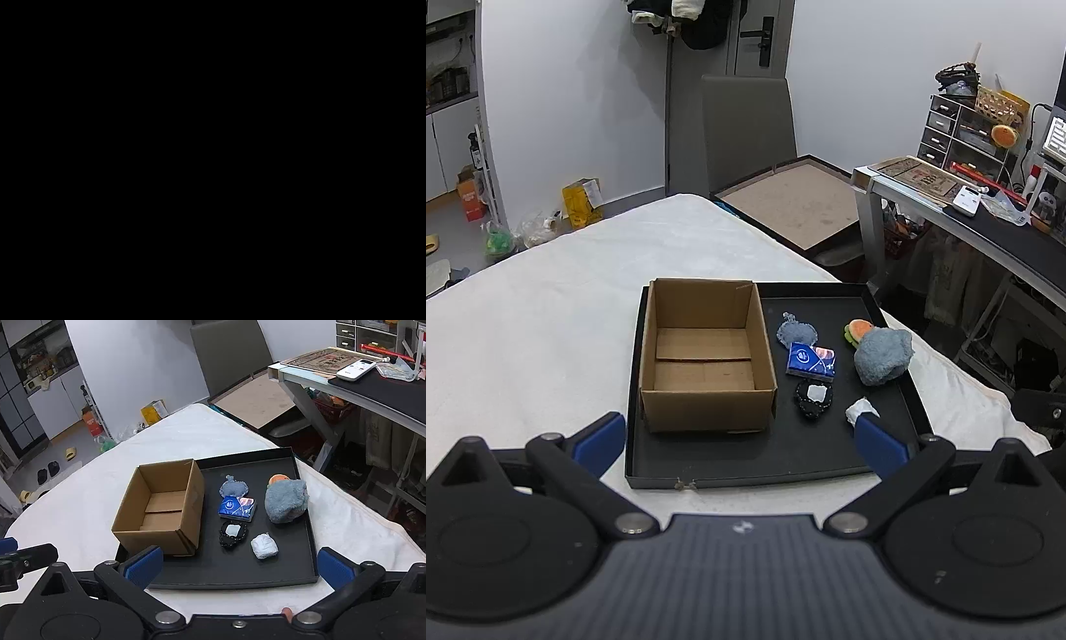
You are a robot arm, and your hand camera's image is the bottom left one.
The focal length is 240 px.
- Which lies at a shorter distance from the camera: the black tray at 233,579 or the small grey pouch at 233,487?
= black tray
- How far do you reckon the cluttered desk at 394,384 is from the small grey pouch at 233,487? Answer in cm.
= 44.2
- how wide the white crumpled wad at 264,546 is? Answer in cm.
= 4.5
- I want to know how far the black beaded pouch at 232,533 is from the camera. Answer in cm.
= 47.6
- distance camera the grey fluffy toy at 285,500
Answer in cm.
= 44.7
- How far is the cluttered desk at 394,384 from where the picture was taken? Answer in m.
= 0.405
